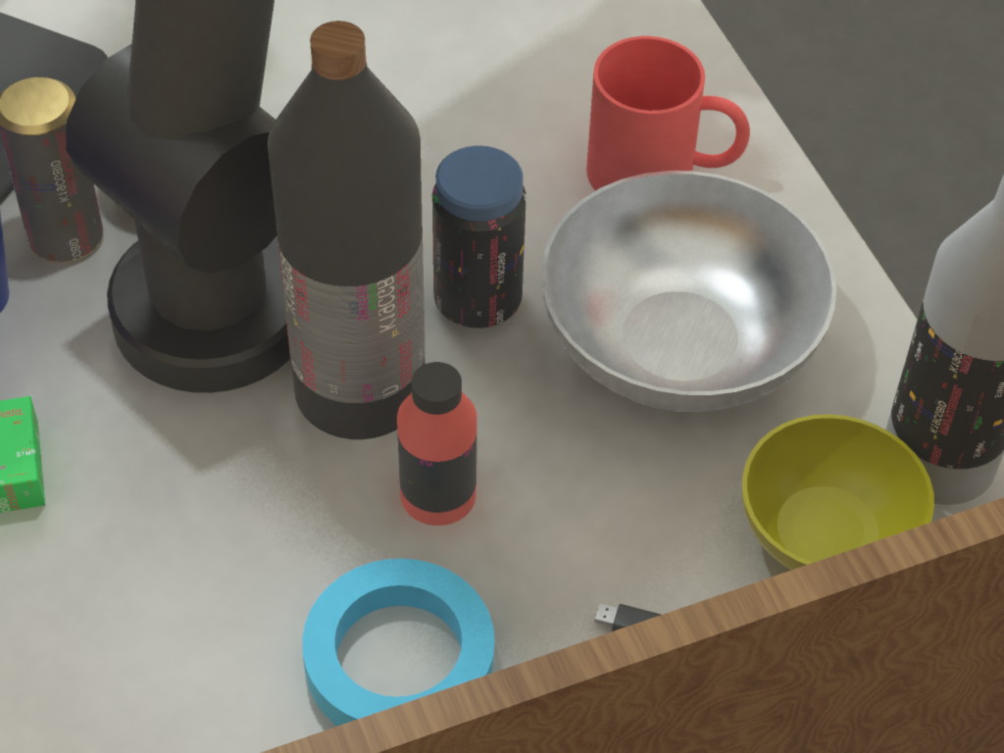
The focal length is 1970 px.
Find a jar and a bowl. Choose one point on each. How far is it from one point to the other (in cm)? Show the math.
Jar: at (478, 236), depth ≈ 126.9 cm
Bowl: at (687, 289), depth ≈ 136.9 cm
Difference across the image ≈ 14.7 cm
Depth difference = 136.9 - 126.9 = 10.0 cm
Total distance = sqrt(difference across the image^2 + depth difference^2) = sqrt(14.7^2 + 10.0^2) = 17.8 cm
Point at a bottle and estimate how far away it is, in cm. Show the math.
Position in the image: (437, 447)
Opposite edges: (398, 443), (476, 443)
Size in pixels = 476 - 398 = 78 px
Actual size ≈ 4.8 cm
Depth = focal length * actual size / size in pixels = 1970 * 4.8 / 78 = 121.2 cm
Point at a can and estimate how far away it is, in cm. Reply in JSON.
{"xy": [48, 171], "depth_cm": 130.3}
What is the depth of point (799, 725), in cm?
109.6
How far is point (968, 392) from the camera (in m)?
1.175
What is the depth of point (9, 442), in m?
1.248
